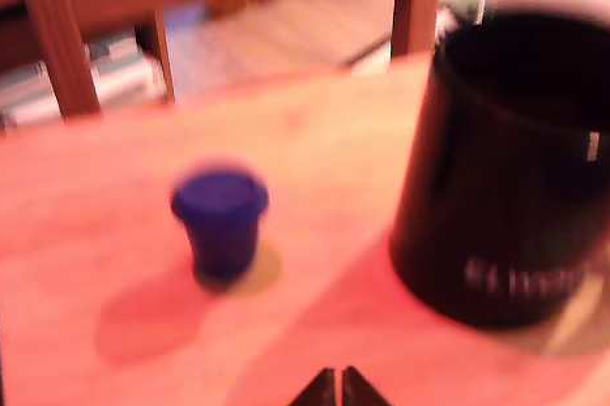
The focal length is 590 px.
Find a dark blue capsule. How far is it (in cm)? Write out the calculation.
Location: (220, 218)
Edges: (188, 237), (265, 209)
Apparent span = sqrt((265 - 188)**2 + (237 - 209)**2) = 82 px
Actual span ~ 3.1 cm
Depth = focal length * actual span / apparent span = 590 * 3.1 / 82 = 22.3 cm
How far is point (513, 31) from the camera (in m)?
0.217
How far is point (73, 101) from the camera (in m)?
0.446
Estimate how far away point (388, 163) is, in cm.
29.6
